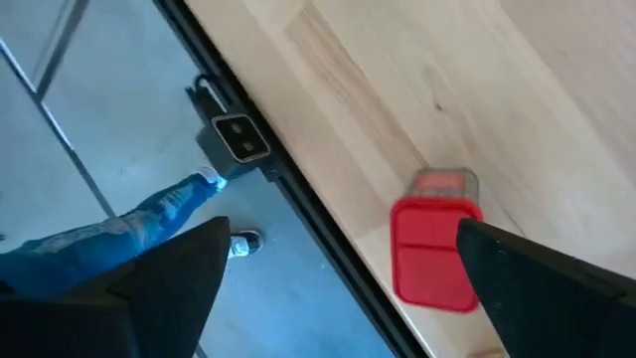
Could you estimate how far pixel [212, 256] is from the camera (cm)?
about 9.1 cm
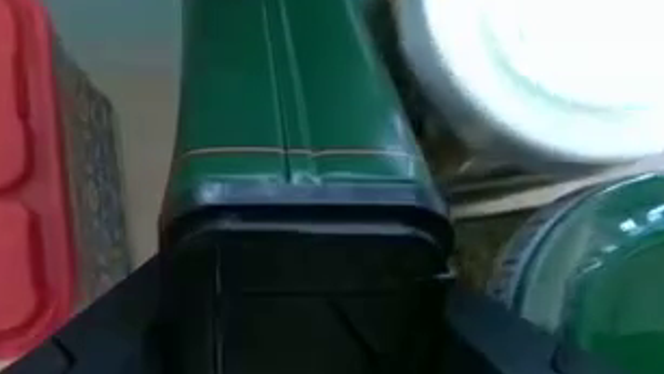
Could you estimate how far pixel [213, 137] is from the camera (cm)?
about 7.8 cm
